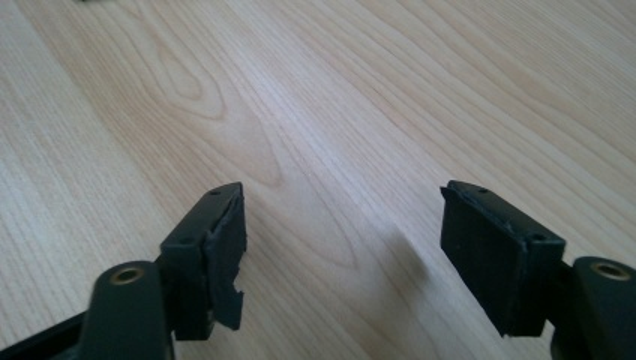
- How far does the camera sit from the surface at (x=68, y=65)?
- About 0.133 metres
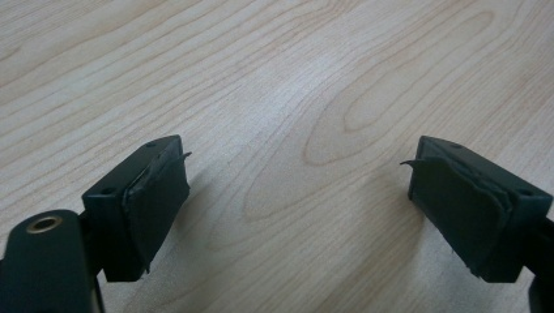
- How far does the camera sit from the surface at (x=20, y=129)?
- About 0.114 metres
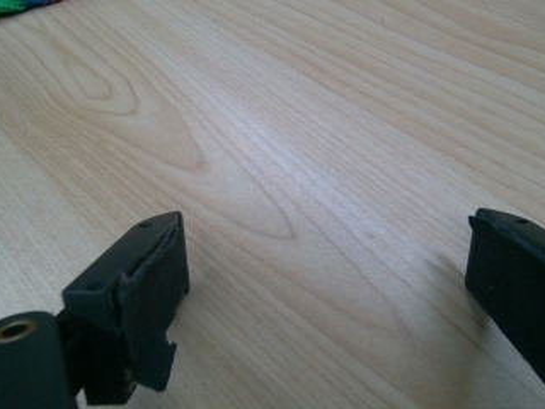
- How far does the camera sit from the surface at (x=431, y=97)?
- About 0.137 metres
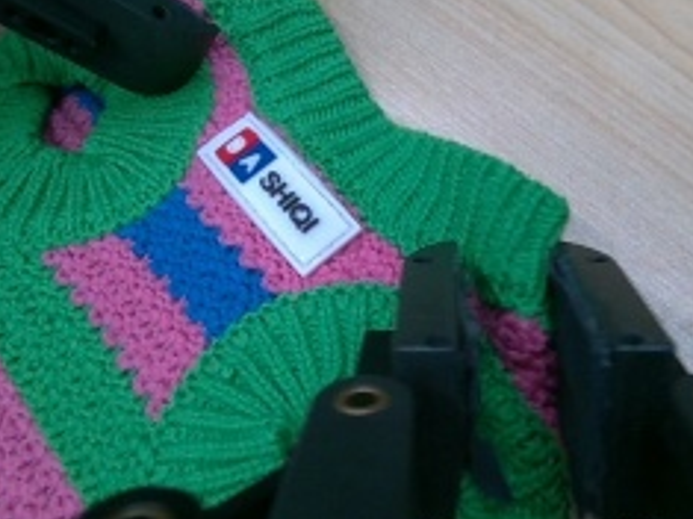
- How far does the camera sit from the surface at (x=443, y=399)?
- About 0.070 metres
